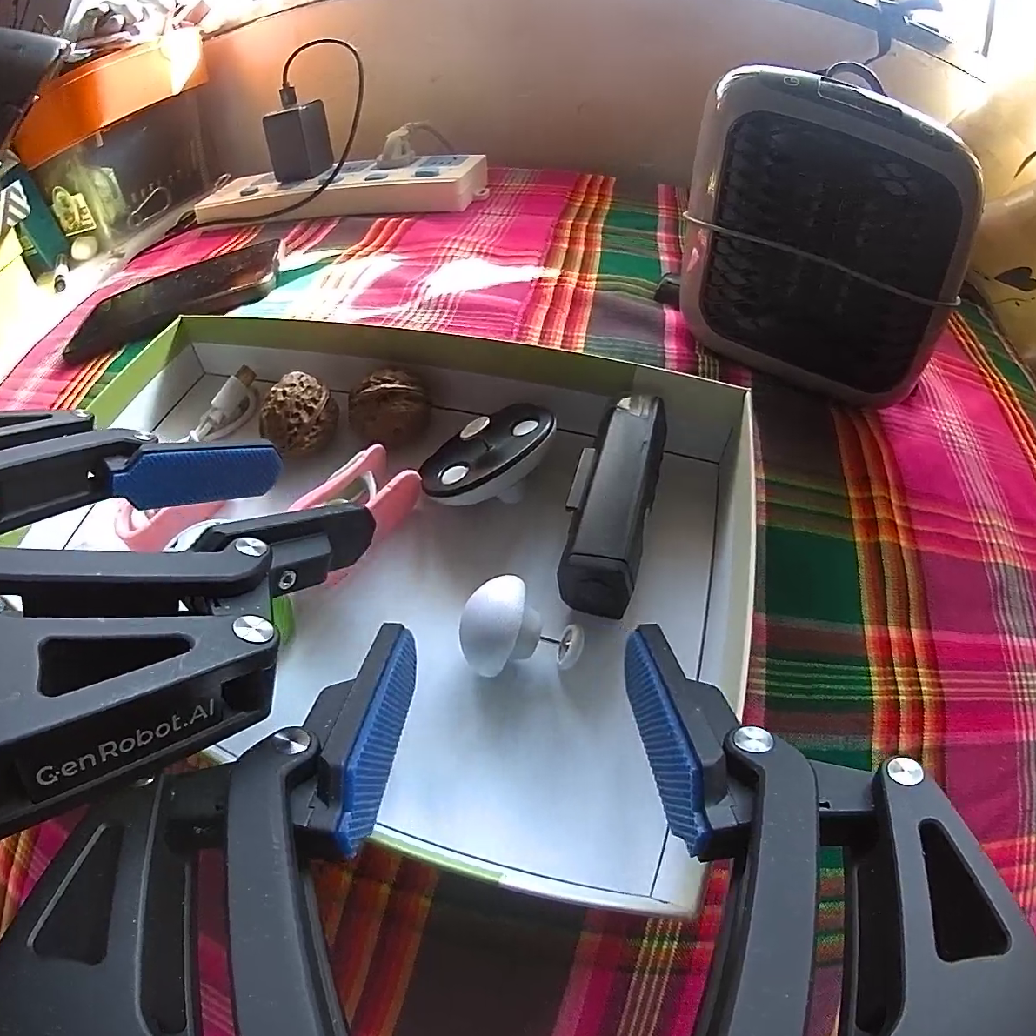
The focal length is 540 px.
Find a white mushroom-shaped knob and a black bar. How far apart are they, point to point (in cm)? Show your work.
White mushroom-shaped knob: pixel (494, 611), depth ≈ 12.4 cm
Black bar: pixel (616, 503), depth ≈ 13.8 cm
Difference across the image ≈ 4.0 cm
Depth difference = 13.8 - 12.4 = 1.4 cm
Distance = √(difference across the image² + depth difference²) = √(4.0² + 1.4²) = 4.2 cm
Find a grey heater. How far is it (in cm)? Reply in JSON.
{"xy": [829, 242], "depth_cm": 15.4}
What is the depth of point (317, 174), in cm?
35.6
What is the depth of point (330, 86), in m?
0.399
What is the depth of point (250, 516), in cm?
17.2
